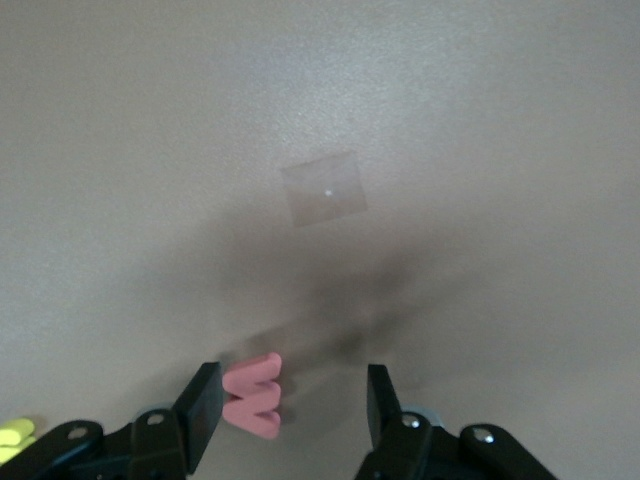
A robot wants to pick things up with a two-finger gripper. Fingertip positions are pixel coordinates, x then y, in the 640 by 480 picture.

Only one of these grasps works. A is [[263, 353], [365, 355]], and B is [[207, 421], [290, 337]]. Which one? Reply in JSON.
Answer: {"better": "B", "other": "finger_hits_object"}

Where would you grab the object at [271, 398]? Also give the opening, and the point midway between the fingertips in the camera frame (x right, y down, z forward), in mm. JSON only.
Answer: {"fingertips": [[204, 390], [306, 394]], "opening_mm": 44, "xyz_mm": [-29, 65, 166]}

